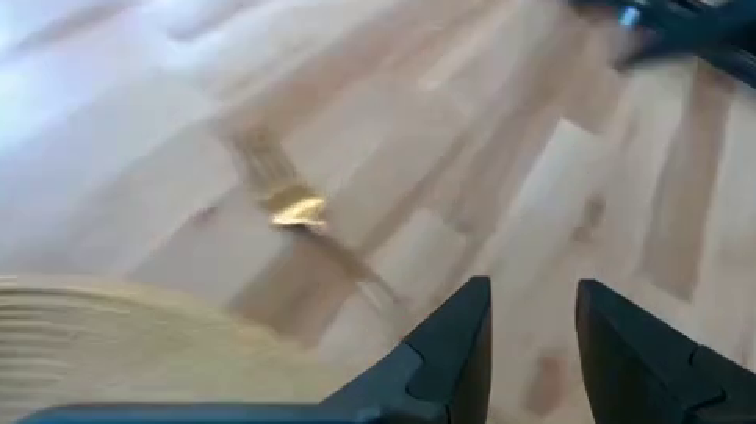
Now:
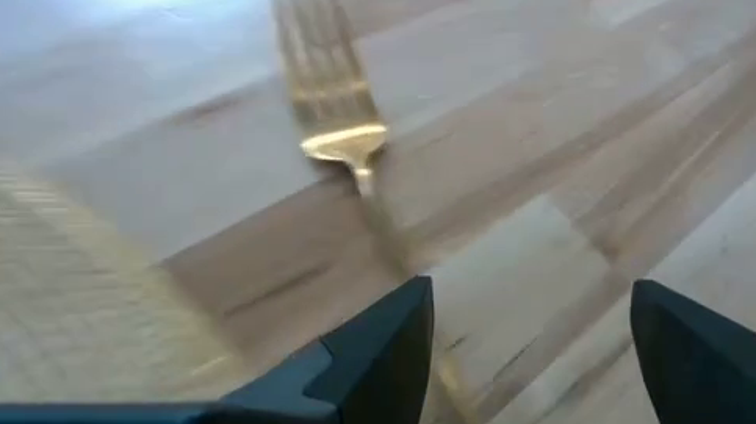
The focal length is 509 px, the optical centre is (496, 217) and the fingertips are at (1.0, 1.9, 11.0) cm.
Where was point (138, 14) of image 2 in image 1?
[128, 164]
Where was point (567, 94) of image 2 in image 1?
[416, 144]
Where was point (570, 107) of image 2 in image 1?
[420, 151]
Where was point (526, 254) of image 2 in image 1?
[424, 244]
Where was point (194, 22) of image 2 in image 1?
[166, 159]
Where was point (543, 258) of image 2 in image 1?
[434, 244]
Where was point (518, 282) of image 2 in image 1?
[424, 260]
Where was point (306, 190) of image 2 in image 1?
[285, 244]
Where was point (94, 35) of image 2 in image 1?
[105, 183]
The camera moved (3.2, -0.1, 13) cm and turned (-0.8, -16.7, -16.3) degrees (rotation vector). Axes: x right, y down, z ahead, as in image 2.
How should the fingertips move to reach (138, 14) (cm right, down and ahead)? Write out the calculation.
Match in image 1: (128, 164)
Lens distortion: small
With the camera's turn undone = (128, 164) rotated by (0.8, 16.7, 16.3) degrees = (342, 96)
Parallax in x = 342 - 138 = 204 px
Pixels from centre = 342 - 496 = -154 px
Depth = (focal length * move right - pixels from centre * move ahead) / parallax = (509 * 3.2 - (-154) * 13) / 204 = (1628.8 - (-2002)) / 204 = 3630.8 / 204 = 17.8 cm
Right of the camera: about -12.7 cm
Down from the camera: about -7.2 cm
Offset = (right, down, depth) - fingertips = (-12.7, -7.2, 17.8) - (1.0, 1.9, 11.0) = (-13.7, -9.1, 6.8) cm
Between the fingers? no
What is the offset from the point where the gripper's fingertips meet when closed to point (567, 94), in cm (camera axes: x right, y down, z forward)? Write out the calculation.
Match in image 1: (416, 144)
Lens distortion: small
With the camera's turn undone = (416, 144) rotated by (0.8, 16.7, 16.3) degrees = (588, 138)
Parallax in y = 138 - 94 = 44 px
Pixels from centre = 138 - 217 = -79 px
Depth = (focal length * move down - pixels from centre * move ahead) / parallax = (509 * (-0.1) - (-79) * 13) / 44 = (-50.9 - (-1027)) / 44 = 976.1 / 44 = 22.2 cm
Right of the camera = (x - centre x) * depth / focal length = (567 - 496) * 22.2 / 509 = 3.1 cm
Down from the camera = (y - centre y) * depth / focal length = (94 - 217) * 22.2 / 509 = -5.4 cm
Offset = (right, down, depth) - fingertips = (3.1, -5.4, 22.2) - (1.0, 1.9, 11.0) = (2.1, -7.3, 11.2) cm
Between the fingers? no
